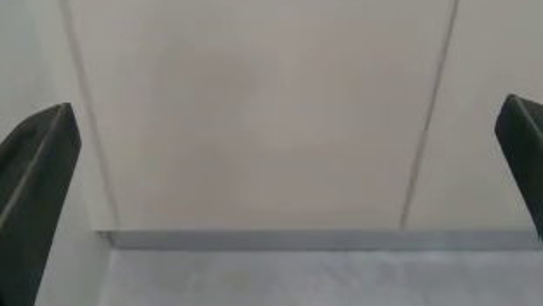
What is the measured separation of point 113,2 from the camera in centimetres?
52.6

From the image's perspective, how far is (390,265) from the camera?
2.779 ft

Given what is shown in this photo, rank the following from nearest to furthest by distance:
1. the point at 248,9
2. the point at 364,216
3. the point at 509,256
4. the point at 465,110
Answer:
1. the point at 248,9
2. the point at 465,110
3. the point at 364,216
4. the point at 509,256

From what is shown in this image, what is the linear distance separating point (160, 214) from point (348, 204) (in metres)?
0.240

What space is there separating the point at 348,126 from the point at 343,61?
0.286ft

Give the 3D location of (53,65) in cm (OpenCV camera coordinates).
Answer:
(-22.1, -8.9, 56.0)

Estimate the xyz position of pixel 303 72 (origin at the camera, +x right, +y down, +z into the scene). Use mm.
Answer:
(33, -85, 595)

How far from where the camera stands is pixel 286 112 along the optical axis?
0.627 meters

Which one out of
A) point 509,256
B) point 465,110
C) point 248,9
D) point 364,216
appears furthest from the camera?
point 509,256

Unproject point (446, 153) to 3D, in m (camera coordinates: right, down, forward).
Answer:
(0.210, 0.001, 0.693)

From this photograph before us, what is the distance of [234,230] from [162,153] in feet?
0.519

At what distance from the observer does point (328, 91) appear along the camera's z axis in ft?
2.017

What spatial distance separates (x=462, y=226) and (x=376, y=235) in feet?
0.405

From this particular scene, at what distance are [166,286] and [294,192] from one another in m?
0.246

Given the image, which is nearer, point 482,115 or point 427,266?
point 482,115

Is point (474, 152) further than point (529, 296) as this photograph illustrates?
No

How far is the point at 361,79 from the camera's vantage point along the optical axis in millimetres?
607

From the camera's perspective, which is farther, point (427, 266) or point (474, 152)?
point (427, 266)

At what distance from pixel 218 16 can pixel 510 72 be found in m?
0.323

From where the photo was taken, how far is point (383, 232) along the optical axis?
0.839 m

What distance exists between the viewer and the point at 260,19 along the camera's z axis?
55.1 cm

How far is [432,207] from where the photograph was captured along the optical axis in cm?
75.6

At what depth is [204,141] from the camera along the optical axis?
2.117 ft
